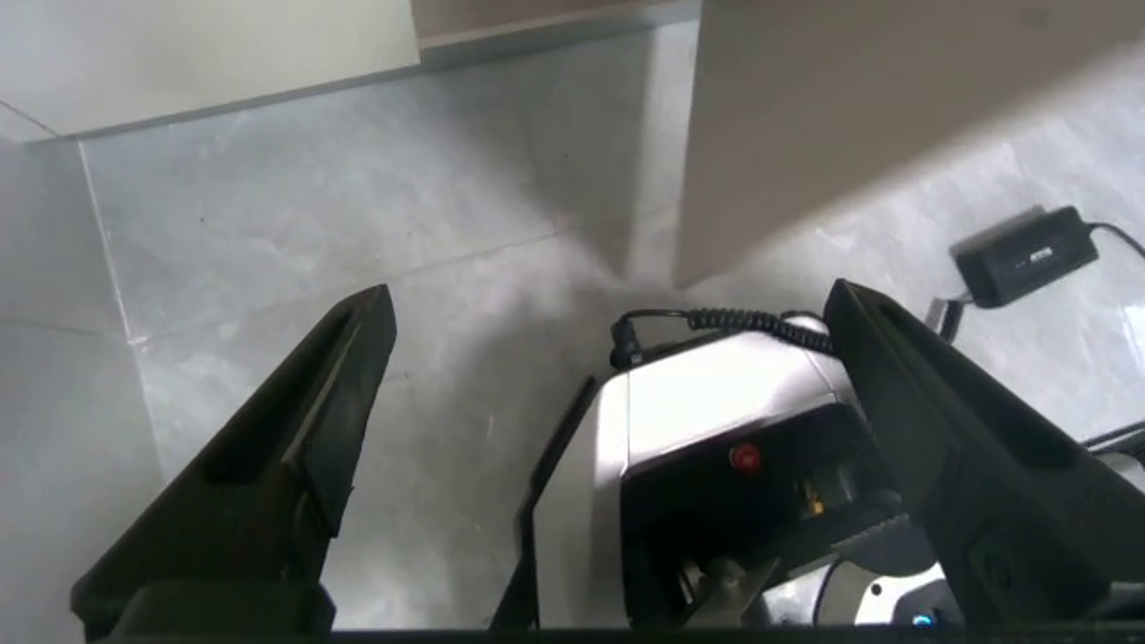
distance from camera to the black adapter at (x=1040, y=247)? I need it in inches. 35.2 in
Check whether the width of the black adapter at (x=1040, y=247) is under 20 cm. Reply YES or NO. YES
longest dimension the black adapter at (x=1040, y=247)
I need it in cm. 21.0 cm
